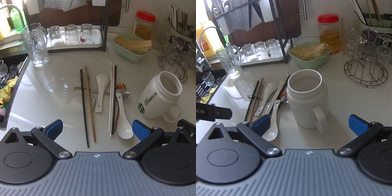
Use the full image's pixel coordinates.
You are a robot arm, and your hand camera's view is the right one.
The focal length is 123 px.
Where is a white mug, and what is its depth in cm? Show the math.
Pixel: (308, 99)
Edge pixels: (288, 102), (328, 99)
Apparent size = √((328 − 288)² + (102 − 99)²) = 40 px
True size ≈ 8.1 cm
Distance from the camera = focal length × true size / apparent size = 123 × 8.1 / 40 = 24.9 cm
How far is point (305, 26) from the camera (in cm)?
53.9
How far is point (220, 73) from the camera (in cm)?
62.9
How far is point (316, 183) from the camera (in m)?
0.037
